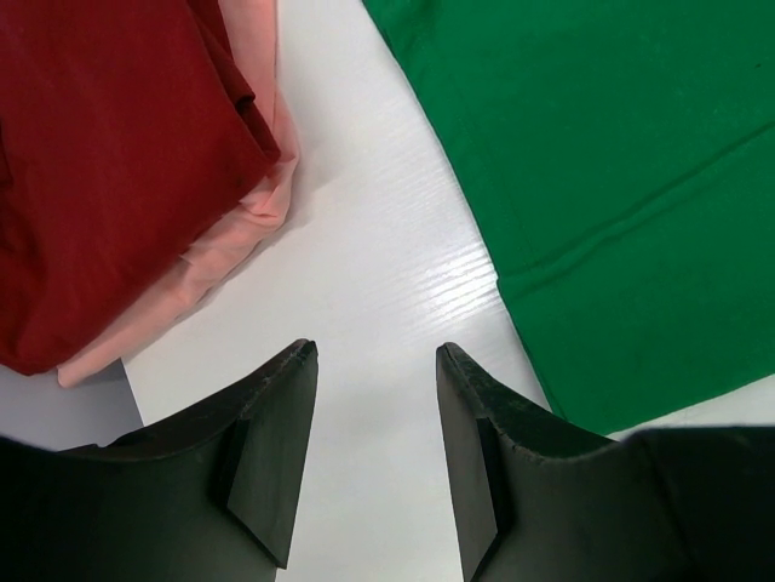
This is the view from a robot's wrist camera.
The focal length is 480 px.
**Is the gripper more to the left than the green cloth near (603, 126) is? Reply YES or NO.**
YES

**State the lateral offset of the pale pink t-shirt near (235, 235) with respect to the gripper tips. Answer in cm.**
Left by 8.0 centimeters

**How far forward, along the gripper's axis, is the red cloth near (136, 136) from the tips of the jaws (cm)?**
~12.6 centimeters

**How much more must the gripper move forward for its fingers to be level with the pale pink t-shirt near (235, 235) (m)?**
~0.110 meters

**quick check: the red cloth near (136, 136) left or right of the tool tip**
Left

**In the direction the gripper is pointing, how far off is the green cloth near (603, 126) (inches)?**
~4.3 inches

